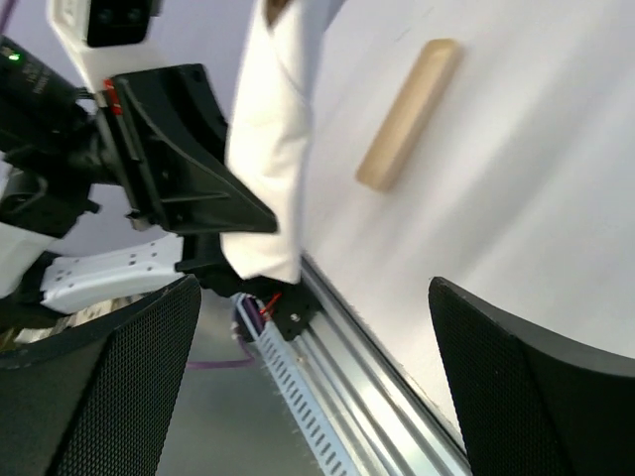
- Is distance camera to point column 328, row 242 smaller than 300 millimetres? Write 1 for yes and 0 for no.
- 0
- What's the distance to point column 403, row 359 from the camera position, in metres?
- 0.391 metres
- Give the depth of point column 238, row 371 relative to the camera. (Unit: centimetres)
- 56.4 centimetres
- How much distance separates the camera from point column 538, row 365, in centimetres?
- 7.6 centimetres
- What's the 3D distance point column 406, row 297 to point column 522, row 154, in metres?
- 0.181 metres
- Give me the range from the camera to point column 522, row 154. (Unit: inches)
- 14.6 inches
